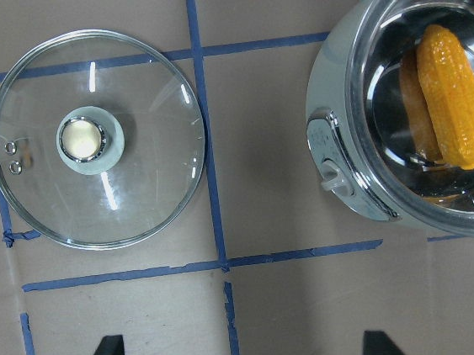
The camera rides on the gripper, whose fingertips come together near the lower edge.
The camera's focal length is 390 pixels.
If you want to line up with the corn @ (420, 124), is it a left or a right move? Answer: right
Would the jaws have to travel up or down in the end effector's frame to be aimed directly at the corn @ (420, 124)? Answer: up
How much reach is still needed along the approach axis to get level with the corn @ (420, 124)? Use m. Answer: 0.238
